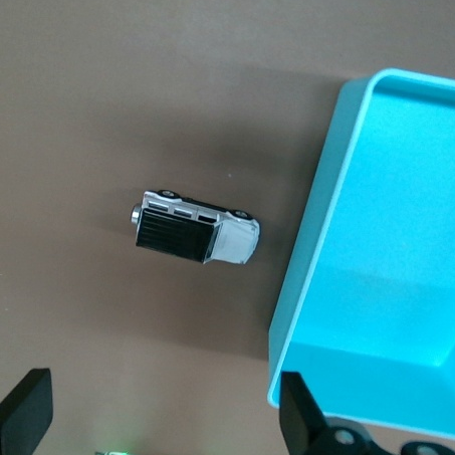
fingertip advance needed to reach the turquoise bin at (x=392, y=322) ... 29 cm
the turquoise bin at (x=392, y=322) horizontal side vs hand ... Right
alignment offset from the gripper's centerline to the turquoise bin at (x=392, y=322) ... 25 cm right; 7 cm down
